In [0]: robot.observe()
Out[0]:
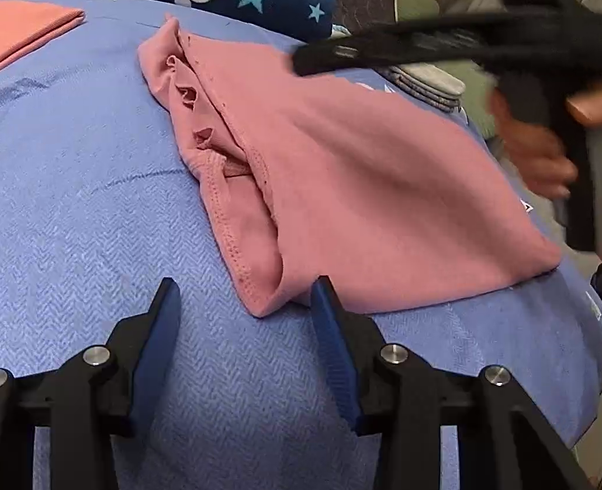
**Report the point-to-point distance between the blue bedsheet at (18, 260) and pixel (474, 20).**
19.9 cm

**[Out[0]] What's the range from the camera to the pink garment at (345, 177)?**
21.6 cm

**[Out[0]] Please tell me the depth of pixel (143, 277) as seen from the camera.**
12.3 cm

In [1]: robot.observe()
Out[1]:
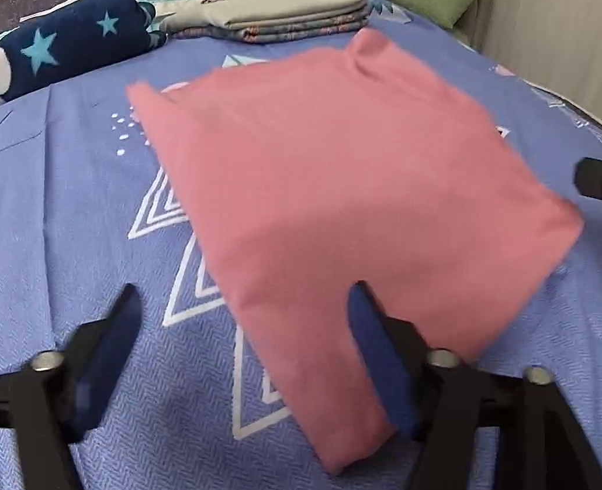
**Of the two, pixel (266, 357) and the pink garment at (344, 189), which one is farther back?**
The pink garment at (344, 189)

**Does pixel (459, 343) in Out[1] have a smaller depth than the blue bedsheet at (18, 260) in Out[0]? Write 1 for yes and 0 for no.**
0

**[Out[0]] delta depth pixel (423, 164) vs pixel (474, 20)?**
18.0 cm

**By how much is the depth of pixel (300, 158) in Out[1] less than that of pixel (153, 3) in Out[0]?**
14.4 cm

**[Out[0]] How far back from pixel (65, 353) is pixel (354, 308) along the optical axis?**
6.0 cm

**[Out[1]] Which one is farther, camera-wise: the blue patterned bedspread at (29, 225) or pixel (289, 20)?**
Pixel (289, 20)

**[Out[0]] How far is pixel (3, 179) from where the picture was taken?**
12.2 cm

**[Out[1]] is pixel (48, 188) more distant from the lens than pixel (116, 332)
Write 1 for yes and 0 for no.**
1

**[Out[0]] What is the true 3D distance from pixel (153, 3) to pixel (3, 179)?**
34.1 cm

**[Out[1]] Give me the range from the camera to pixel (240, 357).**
13.7 cm

